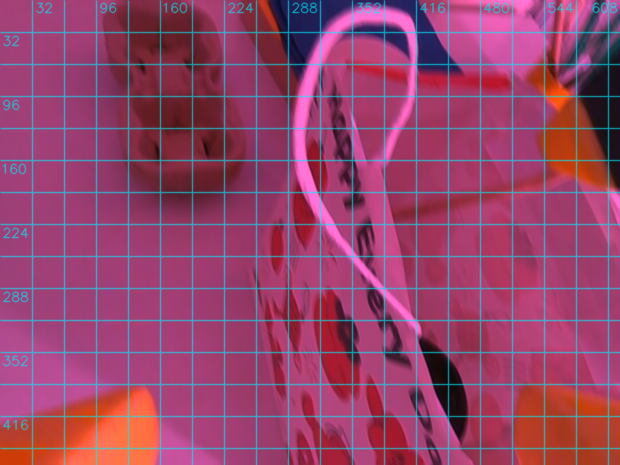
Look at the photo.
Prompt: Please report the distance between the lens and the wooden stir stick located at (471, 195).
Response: 30.5 cm

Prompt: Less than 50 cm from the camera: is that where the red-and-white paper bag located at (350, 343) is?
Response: Yes

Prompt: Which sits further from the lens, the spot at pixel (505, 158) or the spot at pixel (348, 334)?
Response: The spot at pixel (505, 158)

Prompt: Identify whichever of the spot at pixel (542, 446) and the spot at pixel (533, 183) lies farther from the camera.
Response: The spot at pixel (533, 183)

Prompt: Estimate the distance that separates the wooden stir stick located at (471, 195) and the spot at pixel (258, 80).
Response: 34.6 cm

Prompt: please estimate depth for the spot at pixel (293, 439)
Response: 34.1 cm

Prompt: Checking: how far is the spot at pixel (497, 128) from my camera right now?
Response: 28.4 cm

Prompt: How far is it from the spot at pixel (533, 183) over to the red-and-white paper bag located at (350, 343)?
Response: 13.4 cm

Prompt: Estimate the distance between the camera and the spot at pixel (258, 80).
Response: 56.5 cm

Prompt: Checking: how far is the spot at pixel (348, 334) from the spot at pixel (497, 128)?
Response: 15.9 cm

